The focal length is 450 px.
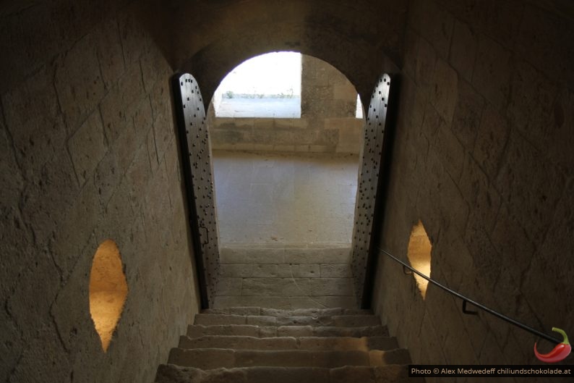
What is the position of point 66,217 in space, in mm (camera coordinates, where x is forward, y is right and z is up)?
(2002, -973, -115)

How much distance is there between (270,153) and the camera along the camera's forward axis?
955cm

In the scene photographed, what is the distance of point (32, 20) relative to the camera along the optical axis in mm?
1748

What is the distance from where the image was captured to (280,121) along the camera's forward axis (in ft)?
30.6

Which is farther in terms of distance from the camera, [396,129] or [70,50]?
[396,129]

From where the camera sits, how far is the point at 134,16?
286 cm

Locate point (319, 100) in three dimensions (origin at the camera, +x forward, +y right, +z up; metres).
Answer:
(9.04, 0.64, 1.80)

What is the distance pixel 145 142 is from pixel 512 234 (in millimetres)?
2323

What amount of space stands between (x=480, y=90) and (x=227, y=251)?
4.66 metres

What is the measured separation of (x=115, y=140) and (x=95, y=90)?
35 centimetres

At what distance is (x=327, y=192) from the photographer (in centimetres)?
818

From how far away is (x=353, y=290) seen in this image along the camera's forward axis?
568 centimetres

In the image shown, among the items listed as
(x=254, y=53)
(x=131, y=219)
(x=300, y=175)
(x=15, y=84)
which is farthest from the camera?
(x=300, y=175)

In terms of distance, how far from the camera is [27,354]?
1.70 metres

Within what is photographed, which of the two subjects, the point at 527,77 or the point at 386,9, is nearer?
the point at 527,77

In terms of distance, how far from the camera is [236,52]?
4.81 meters

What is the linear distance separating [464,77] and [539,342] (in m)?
1.44

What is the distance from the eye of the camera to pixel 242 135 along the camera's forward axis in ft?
31.3

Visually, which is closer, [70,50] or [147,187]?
[70,50]

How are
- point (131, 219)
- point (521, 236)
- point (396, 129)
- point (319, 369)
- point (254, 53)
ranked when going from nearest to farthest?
point (521, 236) → point (131, 219) → point (319, 369) → point (396, 129) → point (254, 53)

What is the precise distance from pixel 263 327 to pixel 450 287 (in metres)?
2.25

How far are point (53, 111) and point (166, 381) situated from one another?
225 cm

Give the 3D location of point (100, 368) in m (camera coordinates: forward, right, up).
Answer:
(2.36, -0.97, -0.92)
